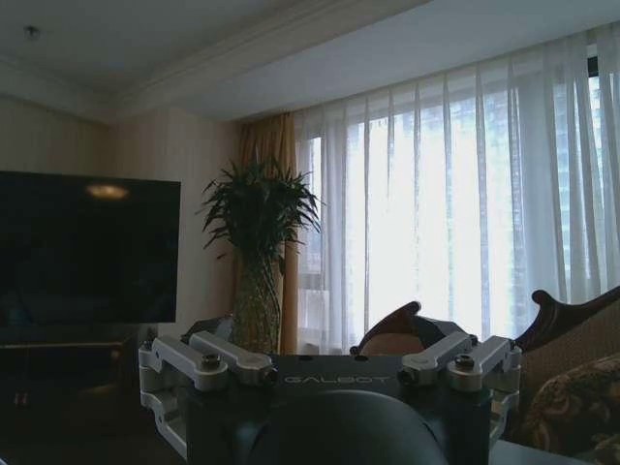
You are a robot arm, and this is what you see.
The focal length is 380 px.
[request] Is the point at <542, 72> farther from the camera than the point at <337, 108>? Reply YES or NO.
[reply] NO.
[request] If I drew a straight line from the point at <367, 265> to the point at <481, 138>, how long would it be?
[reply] Approx. 1.09 meters.
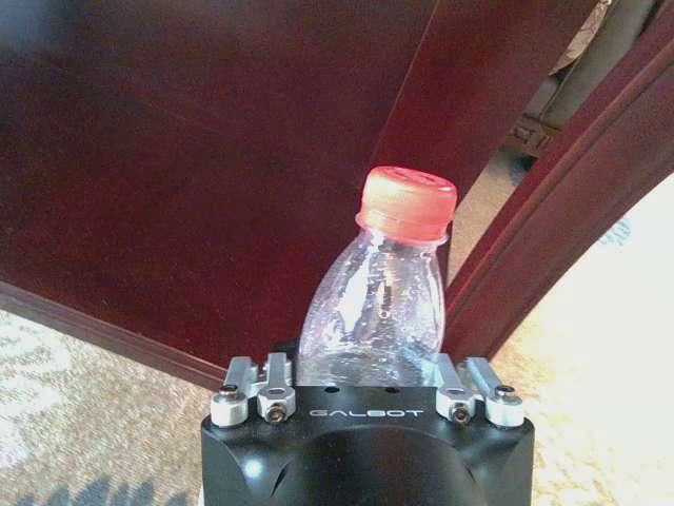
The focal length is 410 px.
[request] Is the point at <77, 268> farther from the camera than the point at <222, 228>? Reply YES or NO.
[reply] NO.
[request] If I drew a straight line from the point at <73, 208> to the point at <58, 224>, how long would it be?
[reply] Approx. 0.04 meters.
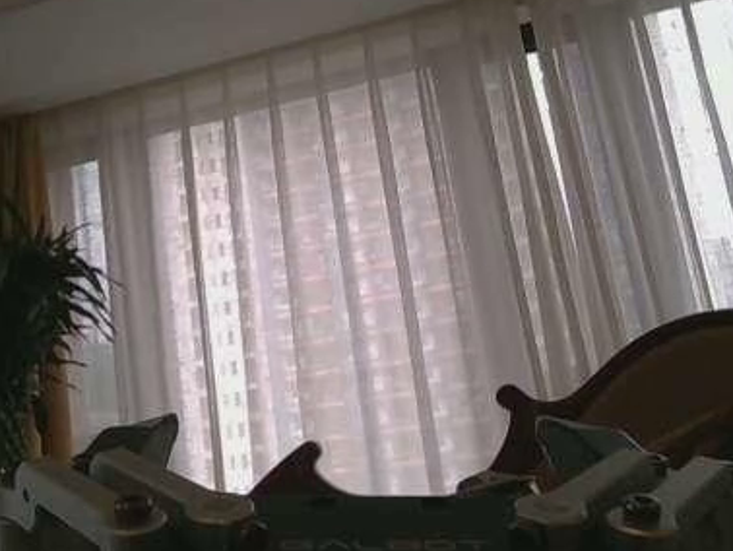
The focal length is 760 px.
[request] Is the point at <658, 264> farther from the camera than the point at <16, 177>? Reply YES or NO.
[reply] NO.
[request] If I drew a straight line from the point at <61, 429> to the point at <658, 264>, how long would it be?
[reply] Approx. 2.19 meters.
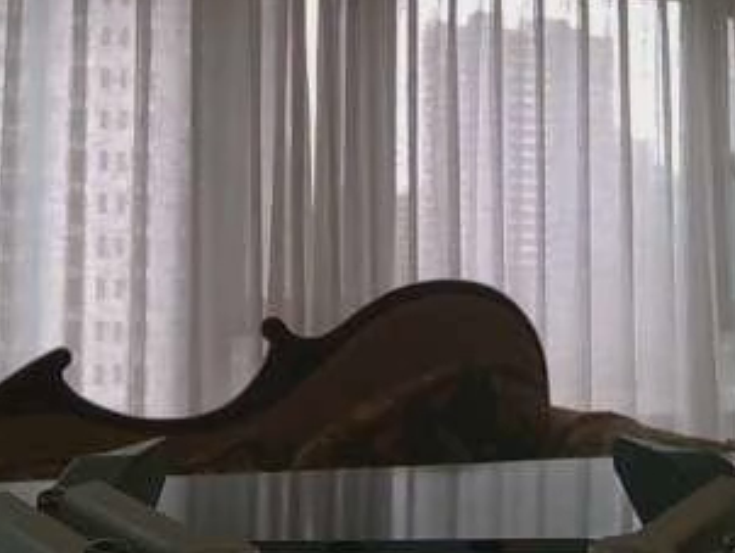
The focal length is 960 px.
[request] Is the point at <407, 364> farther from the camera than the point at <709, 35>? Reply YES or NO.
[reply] NO.
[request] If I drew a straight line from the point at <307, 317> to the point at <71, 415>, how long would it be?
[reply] Approx. 0.98 meters.
